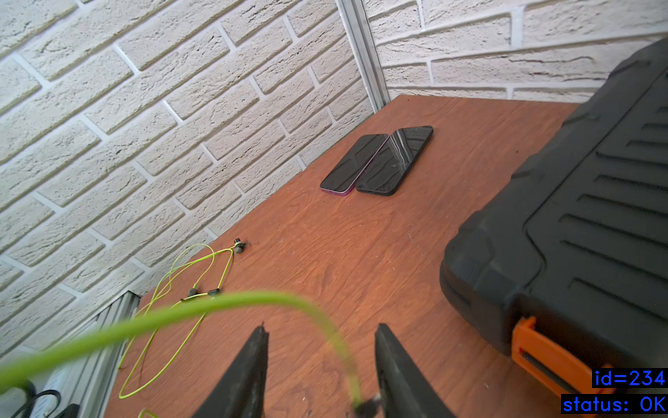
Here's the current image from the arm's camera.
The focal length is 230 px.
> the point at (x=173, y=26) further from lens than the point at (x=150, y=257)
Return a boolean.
False
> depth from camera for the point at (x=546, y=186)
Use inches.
5.8 inches, roughly.
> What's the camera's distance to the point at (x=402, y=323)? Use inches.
It's about 8.1 inches away.
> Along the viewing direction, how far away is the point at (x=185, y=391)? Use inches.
Close to 10.6 inches.
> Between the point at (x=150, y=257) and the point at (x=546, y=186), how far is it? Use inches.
approx 25.0 inches
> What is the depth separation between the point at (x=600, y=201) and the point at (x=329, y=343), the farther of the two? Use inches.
Approximately 3.8 inches.
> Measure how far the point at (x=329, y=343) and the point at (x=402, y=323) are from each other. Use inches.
About 2.8 inches, straight-line.
